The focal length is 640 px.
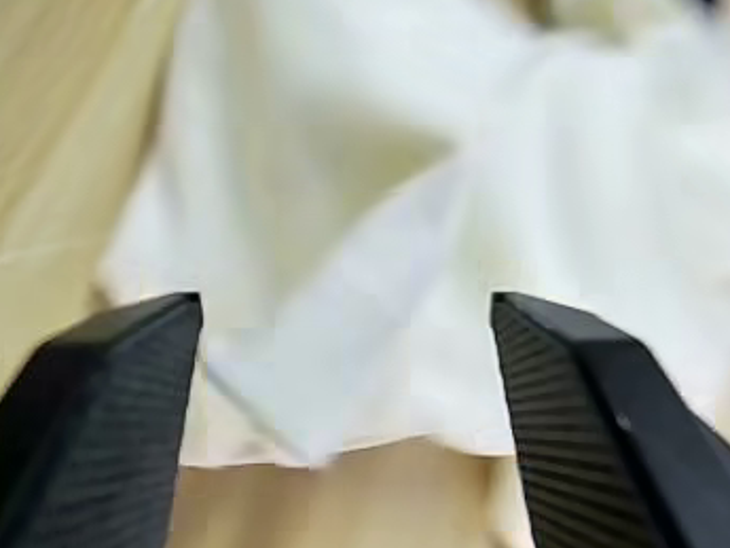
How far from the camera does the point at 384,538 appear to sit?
8.69 inches

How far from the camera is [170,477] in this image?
87mm

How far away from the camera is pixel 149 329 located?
0.249 feet

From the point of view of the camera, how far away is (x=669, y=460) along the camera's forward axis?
6.3 centimetres

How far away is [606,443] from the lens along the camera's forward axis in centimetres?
6.6

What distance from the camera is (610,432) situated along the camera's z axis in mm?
66

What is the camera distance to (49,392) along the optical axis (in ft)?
0.20
